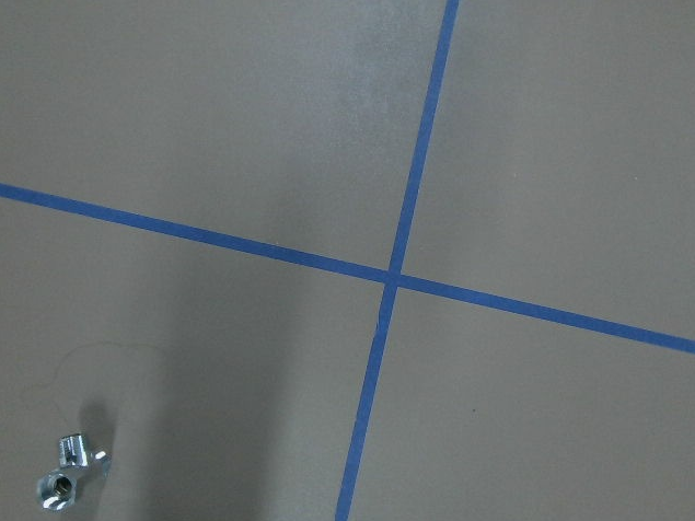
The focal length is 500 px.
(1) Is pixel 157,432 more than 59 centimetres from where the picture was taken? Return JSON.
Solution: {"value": false}
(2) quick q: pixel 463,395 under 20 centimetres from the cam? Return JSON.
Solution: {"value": false}
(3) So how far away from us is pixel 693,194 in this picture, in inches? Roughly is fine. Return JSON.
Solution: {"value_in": 16}
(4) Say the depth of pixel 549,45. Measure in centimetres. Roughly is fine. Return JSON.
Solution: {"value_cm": 42}
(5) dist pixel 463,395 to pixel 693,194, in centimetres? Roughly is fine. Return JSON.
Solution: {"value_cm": 25}
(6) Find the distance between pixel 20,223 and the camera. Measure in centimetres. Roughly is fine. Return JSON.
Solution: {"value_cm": 38}
